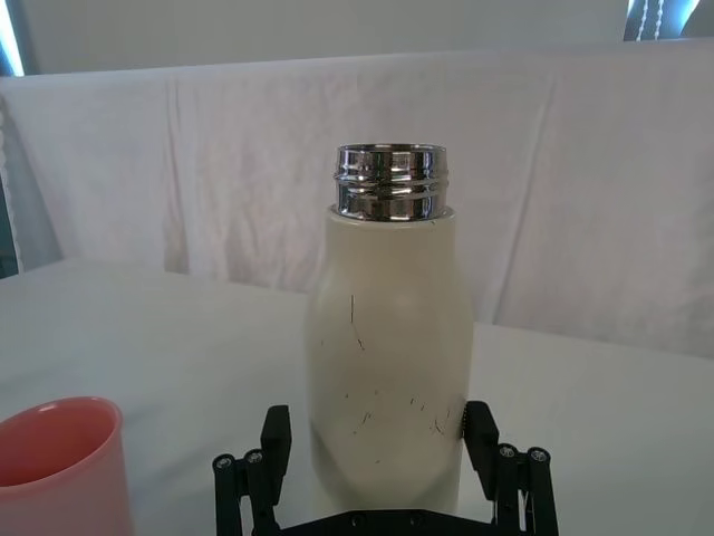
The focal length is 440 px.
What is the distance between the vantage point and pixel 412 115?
0.54 meters

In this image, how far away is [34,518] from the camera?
0.652 ft

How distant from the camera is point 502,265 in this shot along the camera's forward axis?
54.9 cm

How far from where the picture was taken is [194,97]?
2.168 feet

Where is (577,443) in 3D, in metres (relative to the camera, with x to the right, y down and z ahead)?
(0.164, 0.128, 0.331)

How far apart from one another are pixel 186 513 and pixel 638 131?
1.757 feet

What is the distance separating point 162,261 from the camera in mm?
790

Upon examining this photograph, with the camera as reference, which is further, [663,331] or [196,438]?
[663,331]

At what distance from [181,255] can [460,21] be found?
2.019ft

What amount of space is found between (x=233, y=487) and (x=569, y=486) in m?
0.25

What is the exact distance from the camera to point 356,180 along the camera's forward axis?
0.501ft

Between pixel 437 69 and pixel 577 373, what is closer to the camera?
pixel 577 373

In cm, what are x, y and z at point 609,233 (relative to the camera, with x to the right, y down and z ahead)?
(28.2, -4.6, 49.5)

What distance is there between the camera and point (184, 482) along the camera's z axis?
0.983 ft

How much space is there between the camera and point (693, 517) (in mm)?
270

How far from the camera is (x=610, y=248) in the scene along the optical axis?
499mm

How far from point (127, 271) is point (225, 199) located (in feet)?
0.69

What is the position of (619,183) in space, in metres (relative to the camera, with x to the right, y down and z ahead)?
(0.284, -0.100, 0.478)

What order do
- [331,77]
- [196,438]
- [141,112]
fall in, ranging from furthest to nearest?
[141,112]
[331,77]
[196,438]

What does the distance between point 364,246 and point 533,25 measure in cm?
70.5

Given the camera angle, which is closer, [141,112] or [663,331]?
[663,331]

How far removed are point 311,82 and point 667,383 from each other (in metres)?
0.53

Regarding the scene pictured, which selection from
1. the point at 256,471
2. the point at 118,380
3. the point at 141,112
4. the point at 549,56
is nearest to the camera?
the point at 256,471
